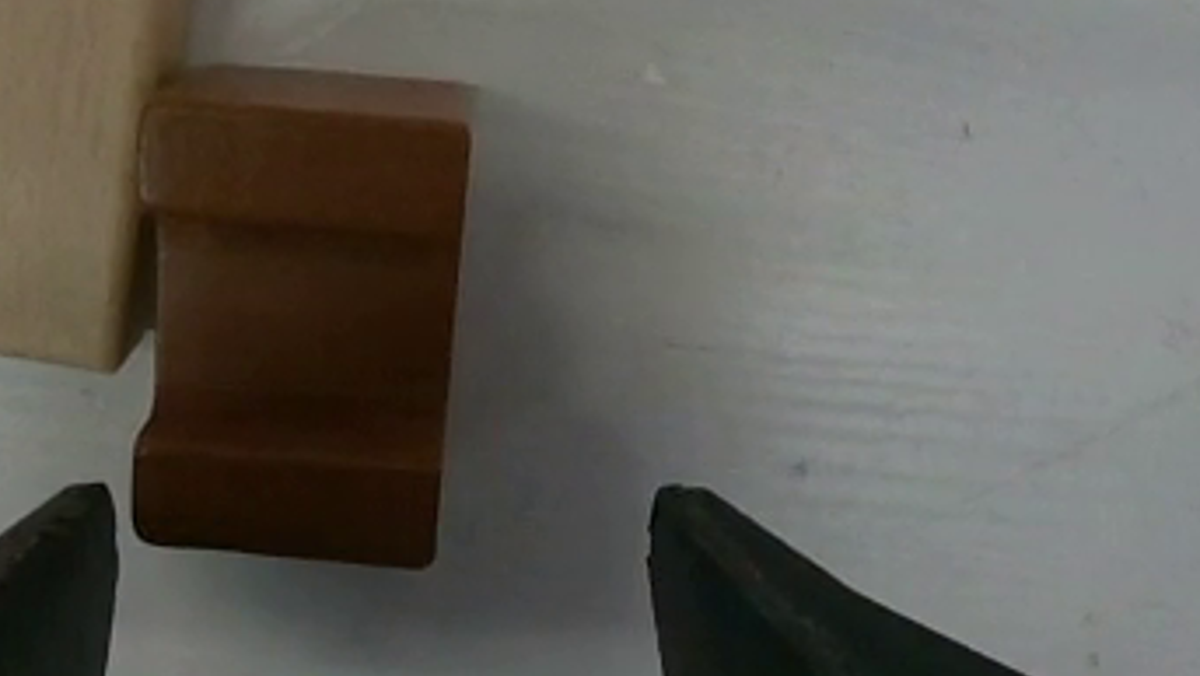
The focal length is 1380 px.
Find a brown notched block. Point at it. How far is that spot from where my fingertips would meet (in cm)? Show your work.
Where the fingertips would meet: pixel (396, 489), depth: about 14.9 cm
Brown notched block: pixel (306, 194), depth: about 12.4 cm
Forward = object depth - fingertip depth = 12.4 - 14.9 = -2.5 cm
Right of the fingertips: about -0.8 cm
Down from the fingertips: about -2.9 cm
Total distance = sqrt(forward^2 + right^2 + down^2) = sqrt((-2.5)^2 + (-0.8)^2 + (-2.9)^2) = 3.9 cm
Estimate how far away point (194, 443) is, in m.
0.131
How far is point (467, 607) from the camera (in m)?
0.165
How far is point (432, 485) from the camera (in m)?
0.130
